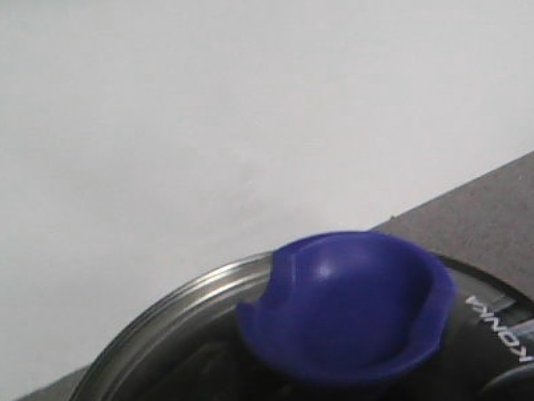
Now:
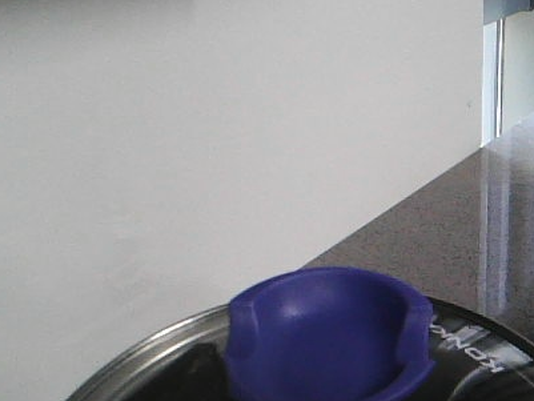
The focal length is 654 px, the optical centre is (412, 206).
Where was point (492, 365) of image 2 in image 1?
[521, 353]
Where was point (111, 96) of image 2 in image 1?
[241, 30]
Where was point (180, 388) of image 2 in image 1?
on the gripper
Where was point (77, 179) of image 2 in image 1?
[204, 104]
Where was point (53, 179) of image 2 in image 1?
[183, 102]
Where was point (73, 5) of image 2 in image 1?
out of view
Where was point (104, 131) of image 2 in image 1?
[232, 62]
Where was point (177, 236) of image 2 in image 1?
[289, 166]
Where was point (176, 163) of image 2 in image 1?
[295, 98]
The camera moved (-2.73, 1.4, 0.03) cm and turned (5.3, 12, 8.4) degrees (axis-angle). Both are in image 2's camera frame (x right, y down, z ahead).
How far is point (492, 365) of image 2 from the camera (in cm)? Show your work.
Match in image 1: (521, 353)
Lens distortion: small
Without the rotation = (521, 353) rotated by (-5.3, -12, -8.4) degrees = (409, 407)
Parallax in x = 409 - 492 = -83 px
Pixels from centre = 409 - 412 = -3 px
Depth = (focal length × move right - pixels from centre × move ahead) / parallax = (654 × (-2.73) - (-3) × 0.03) / (-83) = (-1785.42 - (-0.09)) / (-83) = -1785.33 / (-83) = 21.5 cm
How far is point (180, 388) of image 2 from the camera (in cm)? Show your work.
Match in image 1: it moves with the camera, so can't triangulate
Depth ≈ 9.2 cm
